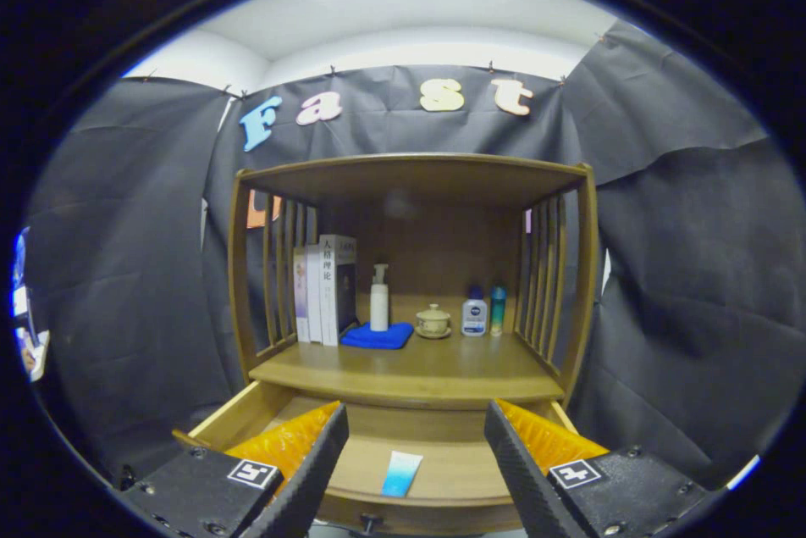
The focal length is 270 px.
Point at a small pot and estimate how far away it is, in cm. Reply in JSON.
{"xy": [434, 317], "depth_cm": 64.3}
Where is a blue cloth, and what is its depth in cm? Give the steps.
Location: (382, 340)
Endpoints: (344, 335), (410, 335)
Size in the image = 410 - 344 = 66 px
Physical size ≈ 15.2 cm
Depth = focal length · physical size / size in the image = 270 · 15.2 / 66 = 62.2 cm
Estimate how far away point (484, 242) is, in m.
0.672
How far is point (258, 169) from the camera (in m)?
0.950
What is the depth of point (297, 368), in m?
0.443
